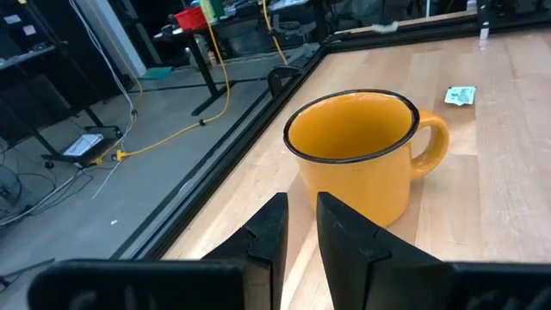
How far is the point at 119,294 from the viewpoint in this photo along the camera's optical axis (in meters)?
0.04

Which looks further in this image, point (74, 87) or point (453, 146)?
point (74, 87)

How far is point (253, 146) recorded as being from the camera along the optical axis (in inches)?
17.18

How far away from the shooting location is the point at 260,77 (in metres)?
3.25

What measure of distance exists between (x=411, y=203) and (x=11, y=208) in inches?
131.12

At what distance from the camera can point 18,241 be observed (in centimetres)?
202.8

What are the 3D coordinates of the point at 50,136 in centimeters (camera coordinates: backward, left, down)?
(-349.4, 288.8, -27.1)

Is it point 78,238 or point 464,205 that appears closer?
point 464,205

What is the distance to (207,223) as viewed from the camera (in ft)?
1.08

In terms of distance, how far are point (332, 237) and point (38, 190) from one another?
133.29 inches

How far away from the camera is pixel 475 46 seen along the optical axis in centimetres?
49.9

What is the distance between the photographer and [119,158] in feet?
8.68

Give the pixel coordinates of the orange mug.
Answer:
(358, 155)

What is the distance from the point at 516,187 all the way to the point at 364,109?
0.507ft

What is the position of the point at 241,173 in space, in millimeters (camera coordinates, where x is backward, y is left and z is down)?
(-390, 51, 22)

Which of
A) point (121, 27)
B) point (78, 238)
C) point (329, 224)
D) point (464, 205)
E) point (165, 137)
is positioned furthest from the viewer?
point (121, 27)

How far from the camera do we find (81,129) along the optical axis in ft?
11.05

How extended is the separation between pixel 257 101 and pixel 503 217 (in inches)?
104.09
